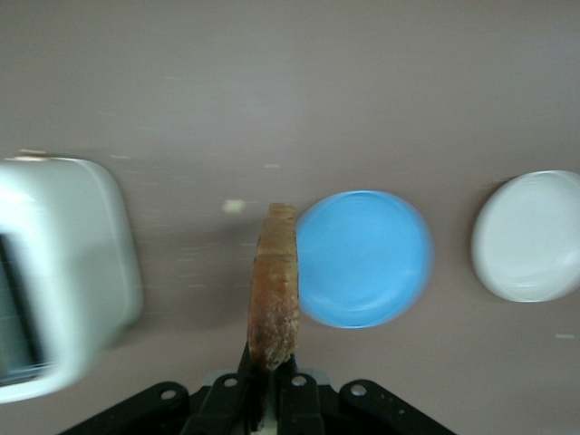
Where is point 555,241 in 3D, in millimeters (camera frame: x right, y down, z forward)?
(403, 31, 533)

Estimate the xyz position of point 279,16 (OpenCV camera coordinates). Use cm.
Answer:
(-1.7, -25.9, 44.1)

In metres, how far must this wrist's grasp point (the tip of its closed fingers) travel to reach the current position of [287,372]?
0.041

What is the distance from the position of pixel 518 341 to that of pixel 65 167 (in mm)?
690

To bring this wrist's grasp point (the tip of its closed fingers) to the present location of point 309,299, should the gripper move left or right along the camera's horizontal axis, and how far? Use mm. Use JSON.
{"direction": "right", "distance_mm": 34}

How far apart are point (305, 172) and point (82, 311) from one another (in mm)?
306

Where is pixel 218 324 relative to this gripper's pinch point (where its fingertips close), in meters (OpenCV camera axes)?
(-0.096, 0.087, 0.341)

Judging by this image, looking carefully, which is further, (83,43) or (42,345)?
(83,43)

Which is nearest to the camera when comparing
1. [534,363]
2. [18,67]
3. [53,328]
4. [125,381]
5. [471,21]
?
[53,328]

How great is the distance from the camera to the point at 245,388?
11.5cm

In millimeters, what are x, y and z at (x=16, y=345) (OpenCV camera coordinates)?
(-258, 116, 326)

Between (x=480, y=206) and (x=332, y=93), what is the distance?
275 mm

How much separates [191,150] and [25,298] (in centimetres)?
24.2

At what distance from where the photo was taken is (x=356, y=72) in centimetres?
46.4

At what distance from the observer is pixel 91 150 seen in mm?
444

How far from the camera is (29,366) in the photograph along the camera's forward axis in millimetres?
329

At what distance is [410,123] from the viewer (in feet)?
1.589

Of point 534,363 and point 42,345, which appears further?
point 534,363

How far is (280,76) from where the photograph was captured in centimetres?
45.4

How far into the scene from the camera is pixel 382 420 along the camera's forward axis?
9.5 cm

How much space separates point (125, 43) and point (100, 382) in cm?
46.2

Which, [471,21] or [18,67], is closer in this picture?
[18,67]

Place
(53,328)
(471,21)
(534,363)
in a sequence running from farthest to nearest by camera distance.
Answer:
(534,363), (471,21), (53,328)

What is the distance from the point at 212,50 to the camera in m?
0.439

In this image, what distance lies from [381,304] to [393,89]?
1.000 ft

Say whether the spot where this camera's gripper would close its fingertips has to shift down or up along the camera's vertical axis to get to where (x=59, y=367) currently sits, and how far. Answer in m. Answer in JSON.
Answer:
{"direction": "down", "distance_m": 0.074}

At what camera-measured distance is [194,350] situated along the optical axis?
1.667 feet
